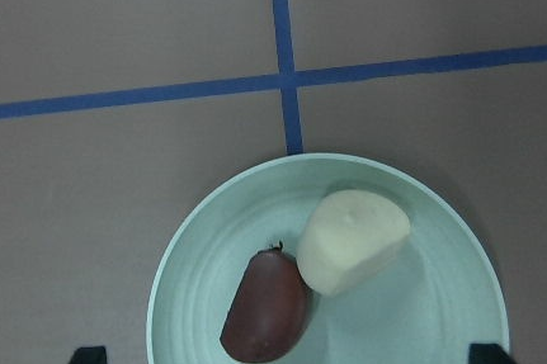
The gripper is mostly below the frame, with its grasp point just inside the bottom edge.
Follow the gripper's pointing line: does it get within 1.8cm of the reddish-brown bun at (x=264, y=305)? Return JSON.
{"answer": false}
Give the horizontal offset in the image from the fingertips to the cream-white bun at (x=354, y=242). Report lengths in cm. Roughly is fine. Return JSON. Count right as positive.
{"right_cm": 5}
